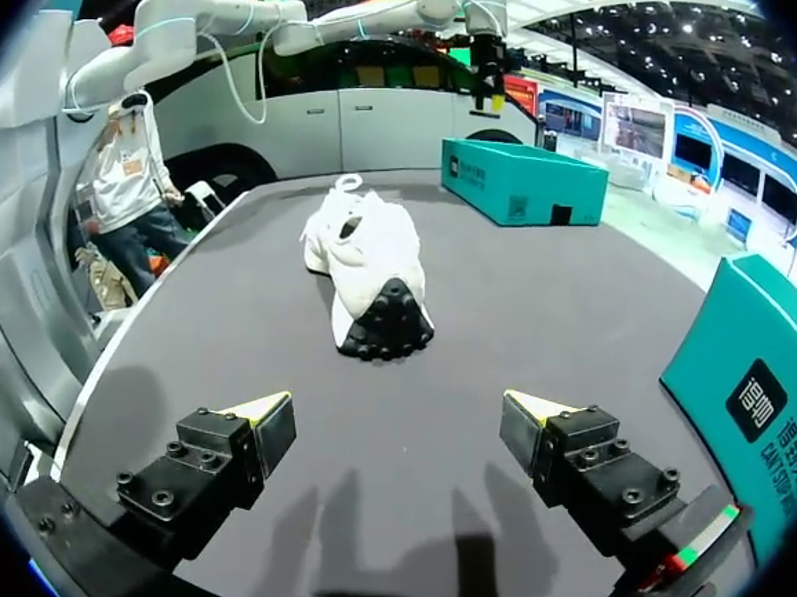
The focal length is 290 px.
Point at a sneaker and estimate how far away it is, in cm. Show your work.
Location: (367, 270)
Opposite edges: (331, 277), (419, 250)
Size in the image = √((419 - 331)² + (277 - 250)²) = 92 px
True size ≈ 7.8 cm
Distance from the camera = focal length × true size / size in the image = 290 × 7.8 / 92 = 24.6 cm
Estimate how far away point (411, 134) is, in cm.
244.2
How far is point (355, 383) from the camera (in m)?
0.23
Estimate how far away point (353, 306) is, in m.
0.23
